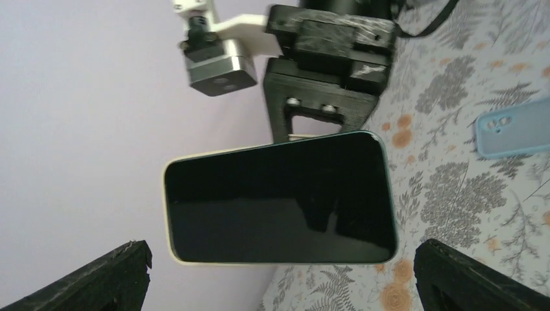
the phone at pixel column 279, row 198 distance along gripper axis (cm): 6.7
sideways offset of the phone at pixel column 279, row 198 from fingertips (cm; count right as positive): -0.1
